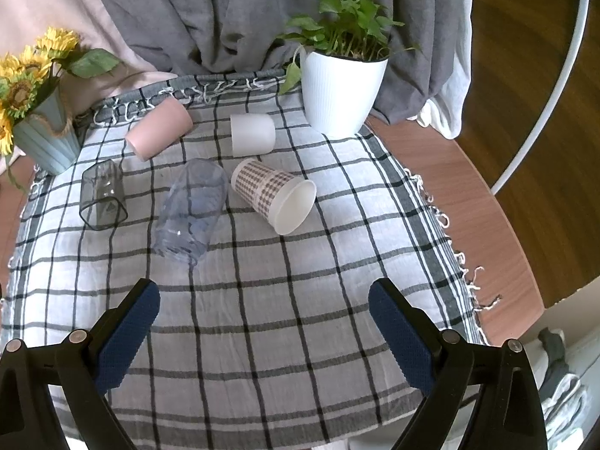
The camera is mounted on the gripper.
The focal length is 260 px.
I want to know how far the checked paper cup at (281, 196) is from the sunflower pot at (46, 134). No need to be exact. ~43 centimeters
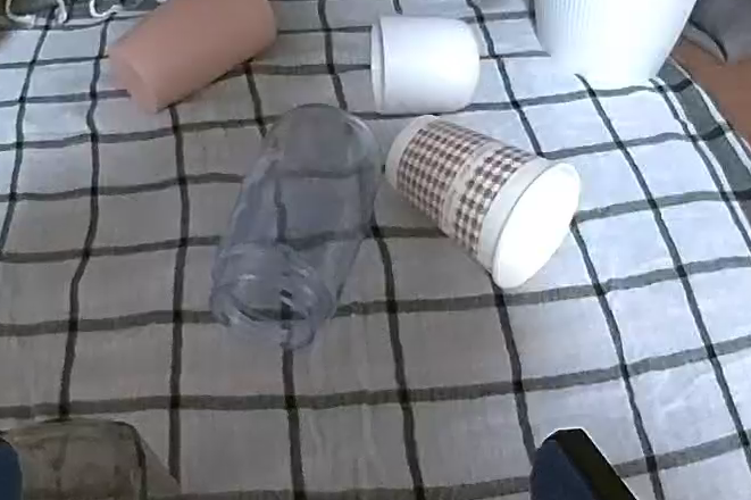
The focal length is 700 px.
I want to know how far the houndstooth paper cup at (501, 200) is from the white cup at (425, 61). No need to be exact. ~13 centimeters
